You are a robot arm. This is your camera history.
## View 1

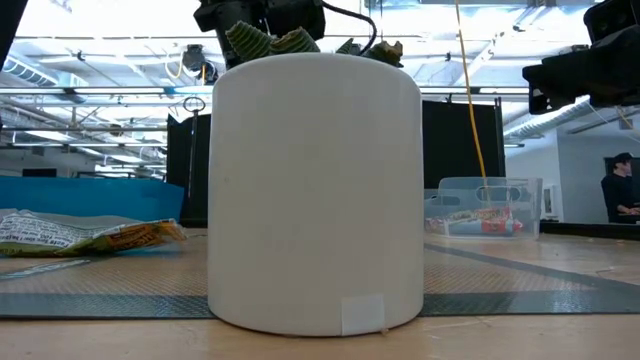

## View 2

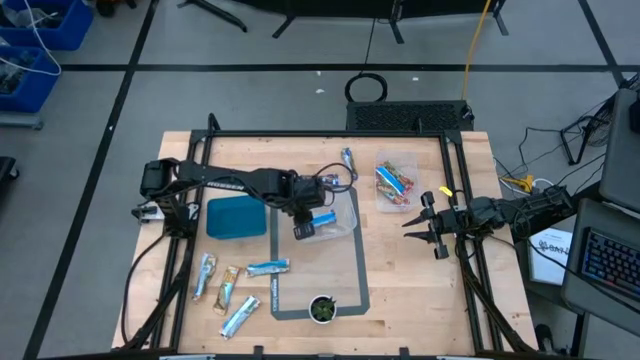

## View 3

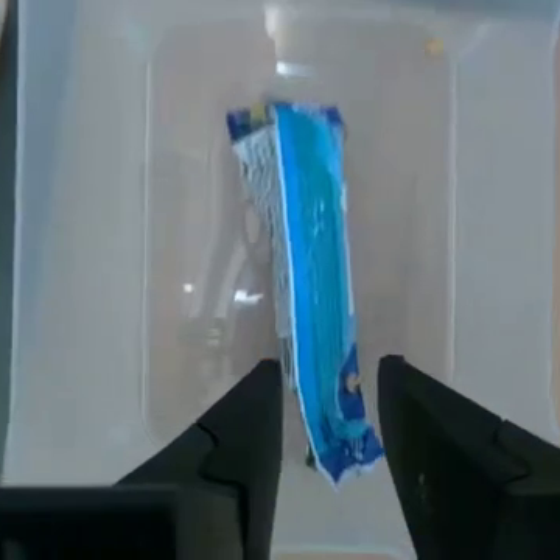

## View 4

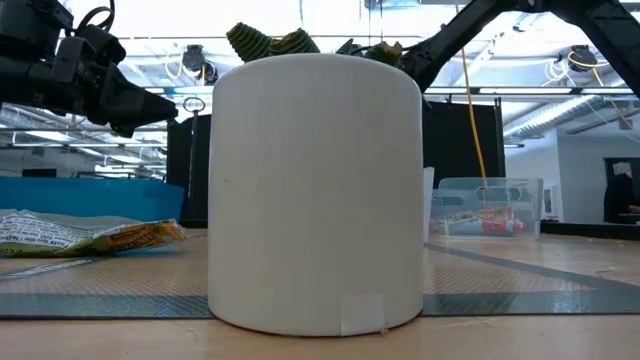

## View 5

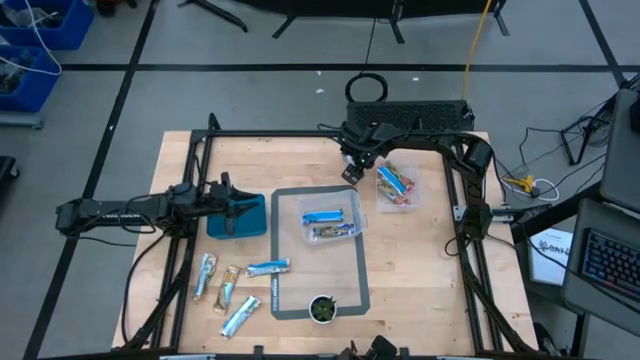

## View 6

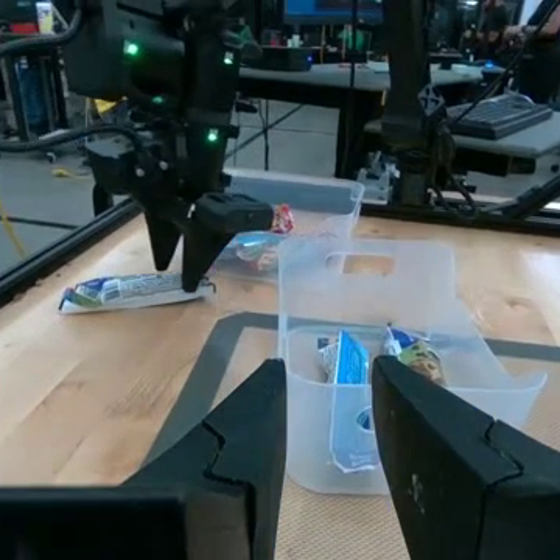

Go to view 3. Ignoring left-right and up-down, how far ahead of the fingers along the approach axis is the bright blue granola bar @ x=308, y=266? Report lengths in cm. about 3.4 centimeters
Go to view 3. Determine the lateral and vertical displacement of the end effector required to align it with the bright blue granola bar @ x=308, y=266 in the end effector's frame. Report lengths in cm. 0.2 centimeters left, 1.3 centimeters up
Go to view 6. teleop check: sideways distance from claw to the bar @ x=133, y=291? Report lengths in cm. 14.3 centimeters left
